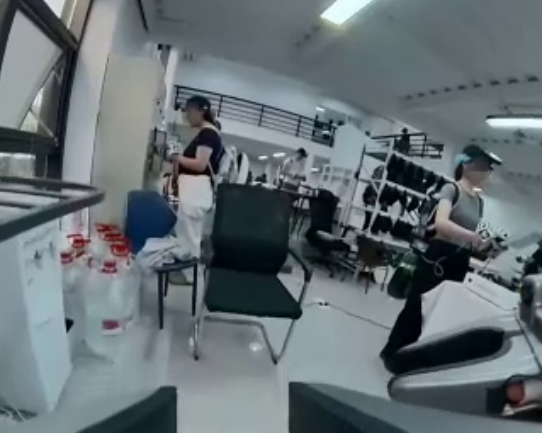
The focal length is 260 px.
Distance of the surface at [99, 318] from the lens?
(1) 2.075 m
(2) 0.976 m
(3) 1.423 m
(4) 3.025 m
(2) 0.976 m
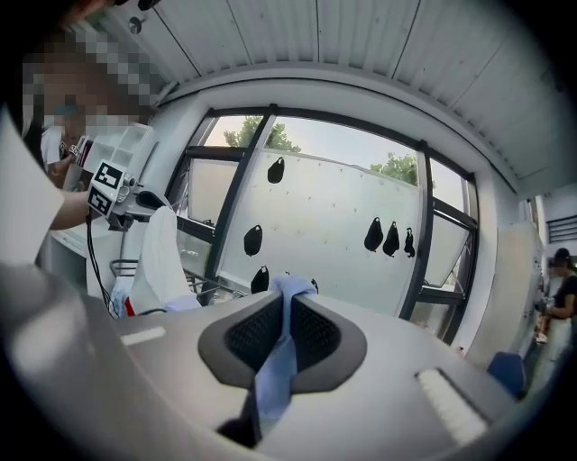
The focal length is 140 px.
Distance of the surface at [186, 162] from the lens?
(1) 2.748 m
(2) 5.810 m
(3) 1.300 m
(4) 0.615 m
(3) 1.300 m
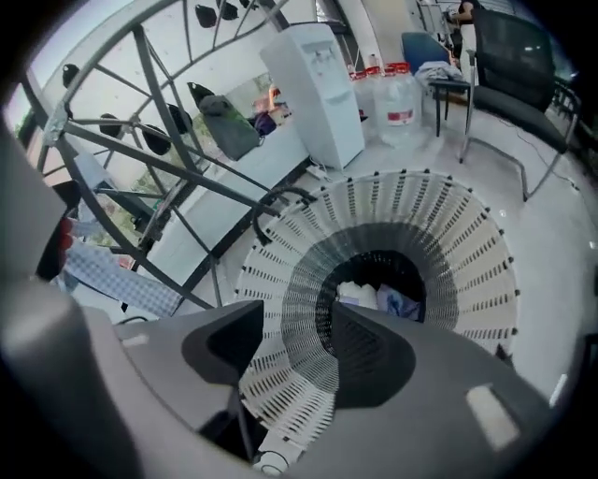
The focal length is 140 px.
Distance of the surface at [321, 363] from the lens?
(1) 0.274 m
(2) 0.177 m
(1) 0.274 m
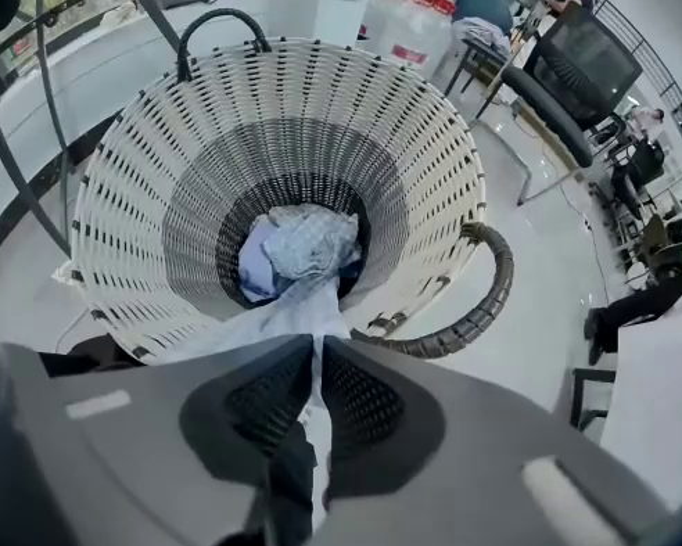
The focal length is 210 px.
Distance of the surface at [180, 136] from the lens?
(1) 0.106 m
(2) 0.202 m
(2) 0.202 m
